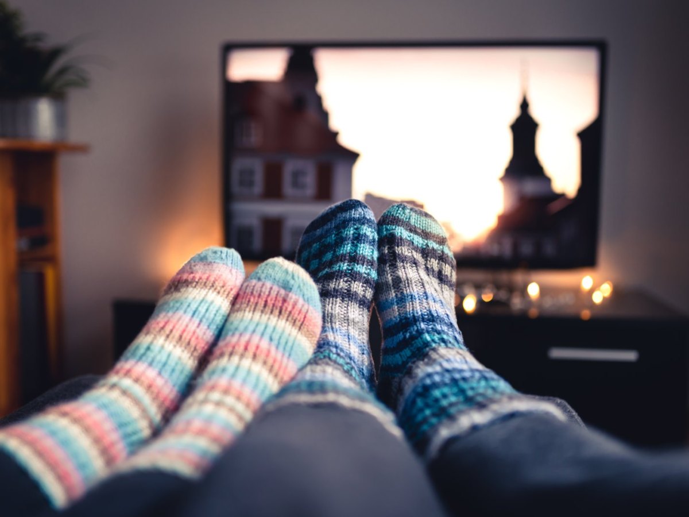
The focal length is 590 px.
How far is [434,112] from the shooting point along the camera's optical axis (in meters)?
1.85

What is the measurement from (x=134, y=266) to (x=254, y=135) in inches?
27.1

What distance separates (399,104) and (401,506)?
166 cm

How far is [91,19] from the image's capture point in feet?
6.77

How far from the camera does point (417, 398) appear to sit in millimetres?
540

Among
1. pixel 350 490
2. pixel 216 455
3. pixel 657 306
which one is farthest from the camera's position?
pixel 657 306

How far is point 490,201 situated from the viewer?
6.07 feet

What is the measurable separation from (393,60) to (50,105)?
106 cm

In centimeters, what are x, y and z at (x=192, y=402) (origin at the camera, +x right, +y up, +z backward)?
(-13, -12, -49)

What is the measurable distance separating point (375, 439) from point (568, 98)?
166cm

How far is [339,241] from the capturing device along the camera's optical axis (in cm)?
100

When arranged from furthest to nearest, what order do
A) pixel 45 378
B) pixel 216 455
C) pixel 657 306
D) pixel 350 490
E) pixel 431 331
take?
1. pixel 45 378
2. pixel 657 306
3. pixel 431 331
4. pixel 216 455
5. pixel 350 490

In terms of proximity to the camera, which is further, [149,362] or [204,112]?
[204,112]

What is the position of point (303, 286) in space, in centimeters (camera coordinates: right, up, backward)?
(-5, -3, -73)

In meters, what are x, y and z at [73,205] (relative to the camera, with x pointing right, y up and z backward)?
(-0.99, 0.19, -2.16)

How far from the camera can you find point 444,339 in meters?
0.68

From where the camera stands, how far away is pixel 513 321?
5.23 feet

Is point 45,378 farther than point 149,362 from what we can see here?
Yes

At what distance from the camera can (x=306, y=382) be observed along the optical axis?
19.6 inches

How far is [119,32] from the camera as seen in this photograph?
2.06 m

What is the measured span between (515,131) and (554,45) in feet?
0.88

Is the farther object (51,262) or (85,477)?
(51,262)

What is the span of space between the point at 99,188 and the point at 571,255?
1.63 metres
